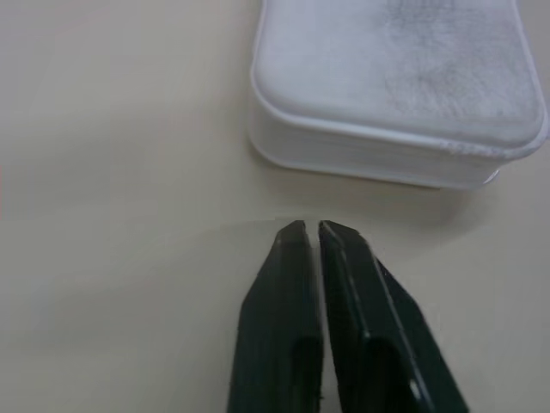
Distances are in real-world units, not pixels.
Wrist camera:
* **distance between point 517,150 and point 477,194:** 3 cm
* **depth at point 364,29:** 9 cm
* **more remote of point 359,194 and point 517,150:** Point 359,194
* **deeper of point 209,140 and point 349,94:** Point 209,140
